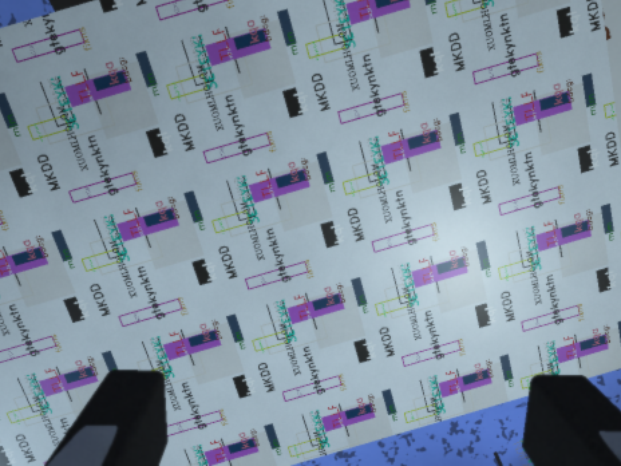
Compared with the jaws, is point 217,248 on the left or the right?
left
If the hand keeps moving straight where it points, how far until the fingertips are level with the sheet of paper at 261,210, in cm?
11.8
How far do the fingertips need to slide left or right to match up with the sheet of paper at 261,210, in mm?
24 left
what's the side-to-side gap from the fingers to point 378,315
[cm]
2.5 right
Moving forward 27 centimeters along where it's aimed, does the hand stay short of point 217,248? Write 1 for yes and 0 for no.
0
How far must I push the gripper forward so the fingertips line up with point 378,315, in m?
0.121
